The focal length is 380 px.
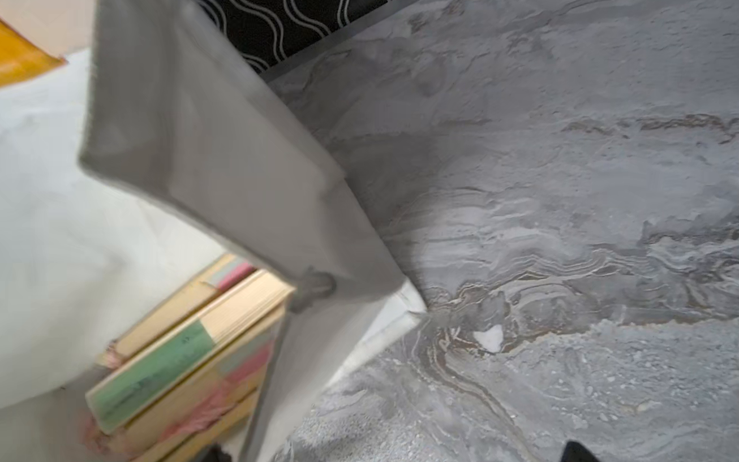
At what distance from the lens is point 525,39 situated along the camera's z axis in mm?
329

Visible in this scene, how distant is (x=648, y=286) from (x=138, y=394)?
40.9 cm

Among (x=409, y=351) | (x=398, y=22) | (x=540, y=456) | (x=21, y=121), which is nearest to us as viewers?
(x=21, y=121)

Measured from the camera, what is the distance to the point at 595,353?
0.810ft

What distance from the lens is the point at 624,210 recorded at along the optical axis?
263mm

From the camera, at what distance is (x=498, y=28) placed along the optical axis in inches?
13.49

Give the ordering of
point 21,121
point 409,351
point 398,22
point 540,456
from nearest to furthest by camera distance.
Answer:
point 21,121
point 540,456
point 409,351
point 398,22

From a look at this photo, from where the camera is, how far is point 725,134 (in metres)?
0.25

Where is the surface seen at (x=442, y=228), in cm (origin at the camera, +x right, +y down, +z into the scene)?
(6.2, -0.1, 31.1)

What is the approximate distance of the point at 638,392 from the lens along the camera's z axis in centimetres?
23.2

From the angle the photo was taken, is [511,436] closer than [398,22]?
Yes

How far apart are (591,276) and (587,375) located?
0.07 metres

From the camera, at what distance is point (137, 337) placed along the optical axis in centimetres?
34.9

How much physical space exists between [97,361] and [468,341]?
329 mm

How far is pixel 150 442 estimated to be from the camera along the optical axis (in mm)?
328

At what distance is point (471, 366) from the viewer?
10.85 inches

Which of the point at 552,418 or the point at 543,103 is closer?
the point at 552,418

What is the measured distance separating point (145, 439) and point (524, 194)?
1.207 ft

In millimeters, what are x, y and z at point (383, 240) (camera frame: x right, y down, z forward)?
(14, 9, 327)

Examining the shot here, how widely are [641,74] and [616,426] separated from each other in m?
0.24

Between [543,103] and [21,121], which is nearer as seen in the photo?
[21,121]

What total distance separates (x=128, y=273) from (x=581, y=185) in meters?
0.36

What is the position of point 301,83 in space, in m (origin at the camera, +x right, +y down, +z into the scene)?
(-0.069, -0.143, 0.416)
